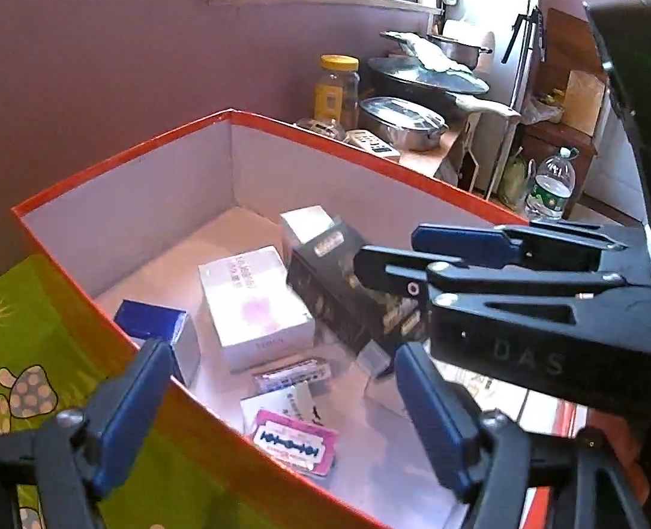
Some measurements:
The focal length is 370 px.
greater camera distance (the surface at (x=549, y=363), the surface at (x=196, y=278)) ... The surface at (x=196, y=278).
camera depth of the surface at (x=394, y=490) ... 20.4cm.
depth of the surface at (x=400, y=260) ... 16.0cm.
